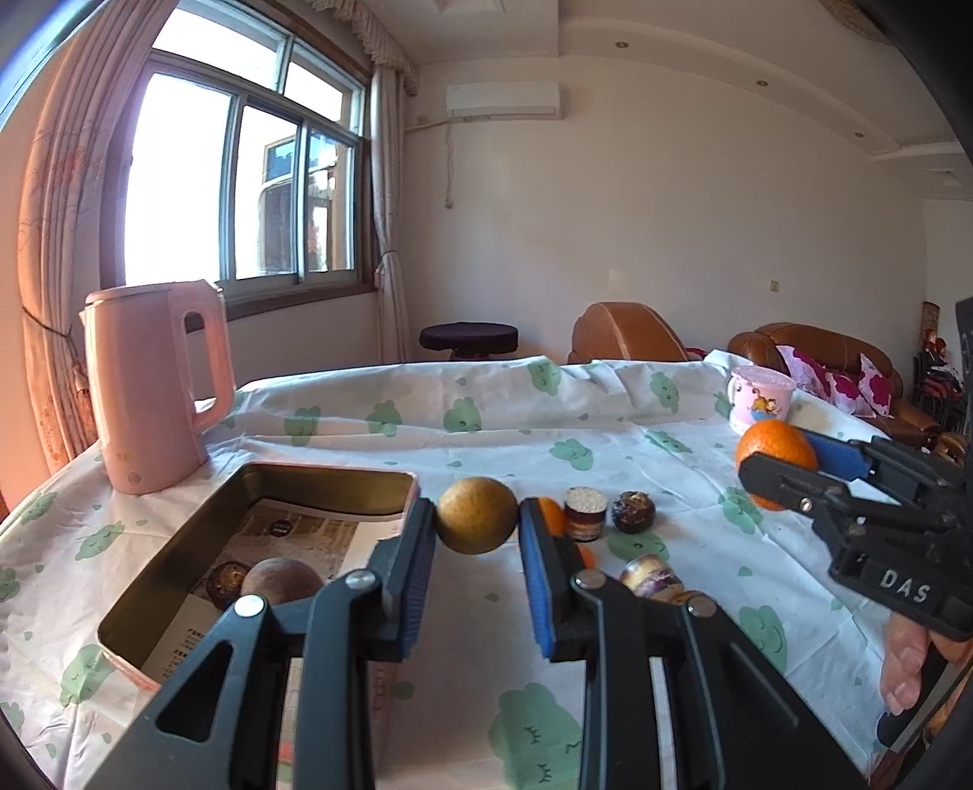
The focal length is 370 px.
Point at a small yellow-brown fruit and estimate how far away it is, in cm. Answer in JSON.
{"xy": [478, 508], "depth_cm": 10.9}
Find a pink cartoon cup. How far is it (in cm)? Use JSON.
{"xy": [758, 393], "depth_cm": 37.9}
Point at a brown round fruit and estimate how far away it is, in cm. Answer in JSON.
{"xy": [281, 580], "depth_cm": 15.4}
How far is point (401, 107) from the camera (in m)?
1.86
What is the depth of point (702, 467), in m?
0.34
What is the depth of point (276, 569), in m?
0.16
